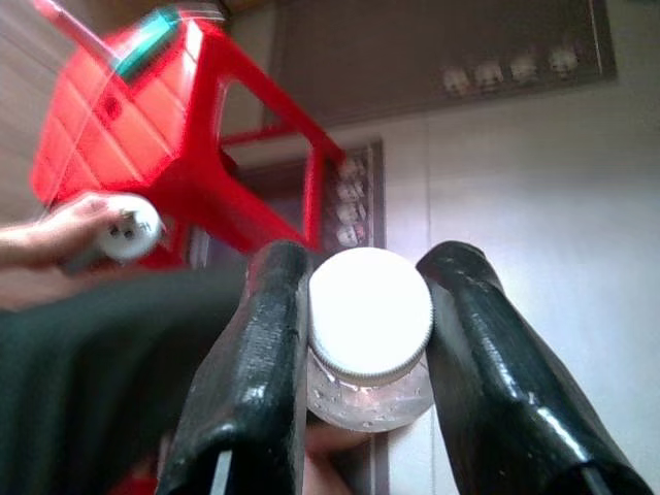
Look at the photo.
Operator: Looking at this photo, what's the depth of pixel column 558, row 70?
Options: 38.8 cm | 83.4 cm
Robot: 83.4 cm
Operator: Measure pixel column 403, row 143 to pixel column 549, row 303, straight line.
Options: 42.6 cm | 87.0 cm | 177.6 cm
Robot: 42.6 cm
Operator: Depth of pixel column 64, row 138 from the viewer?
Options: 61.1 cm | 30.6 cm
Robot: 61.1 cm
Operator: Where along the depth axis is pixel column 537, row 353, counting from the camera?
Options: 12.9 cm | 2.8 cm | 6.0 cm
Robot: 6.0 cm
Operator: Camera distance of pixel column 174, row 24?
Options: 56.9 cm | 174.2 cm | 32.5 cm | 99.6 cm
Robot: 56.9 cm
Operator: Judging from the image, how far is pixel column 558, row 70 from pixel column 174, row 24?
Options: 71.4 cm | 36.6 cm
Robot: 71.4 cm
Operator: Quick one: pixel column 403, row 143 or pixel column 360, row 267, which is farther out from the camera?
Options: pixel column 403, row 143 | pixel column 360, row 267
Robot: pixel column 403, row 143
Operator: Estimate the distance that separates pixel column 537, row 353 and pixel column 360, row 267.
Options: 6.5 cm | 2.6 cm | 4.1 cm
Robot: 4.1 cm
